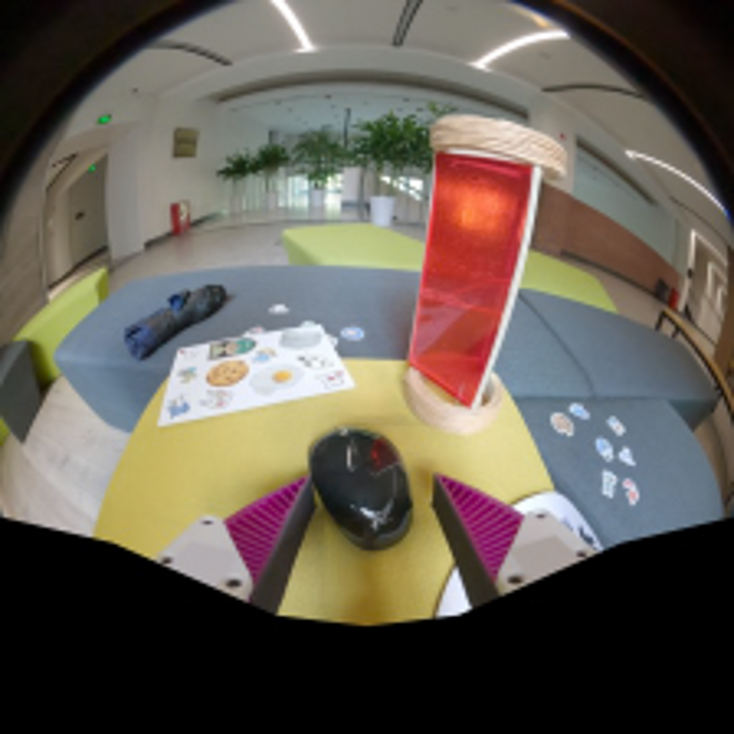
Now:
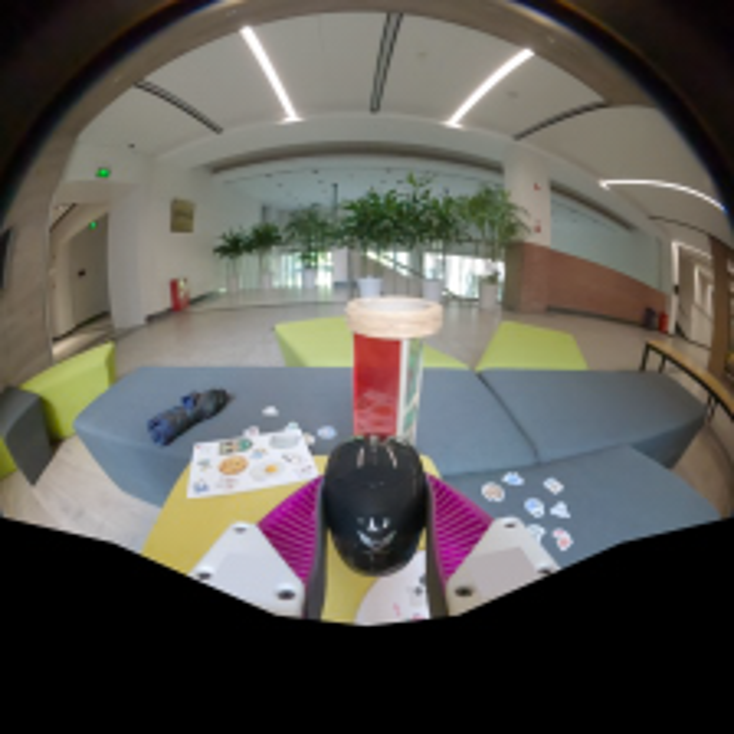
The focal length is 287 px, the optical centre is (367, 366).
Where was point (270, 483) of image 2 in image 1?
[280, 397]
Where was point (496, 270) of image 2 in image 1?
hidden
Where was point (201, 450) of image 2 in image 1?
[185, 356]
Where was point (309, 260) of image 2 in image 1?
[318, 180]
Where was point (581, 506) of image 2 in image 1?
[642, 454]
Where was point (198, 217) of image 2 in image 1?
[201, 143]
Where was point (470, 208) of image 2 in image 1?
hidden
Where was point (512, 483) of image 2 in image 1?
[580, 416]
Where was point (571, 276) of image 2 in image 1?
[589, 228]
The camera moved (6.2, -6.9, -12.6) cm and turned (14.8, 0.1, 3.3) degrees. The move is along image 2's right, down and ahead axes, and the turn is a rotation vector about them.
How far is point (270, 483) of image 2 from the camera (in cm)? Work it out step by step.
Match in image 1: (280, 397)
Lens distortion: too large to triangulate
Depth ~ 38.4 cm
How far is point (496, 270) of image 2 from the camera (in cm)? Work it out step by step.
Match in image 1: hidden, so can't triangulate
Depth ~ 453.9 cm
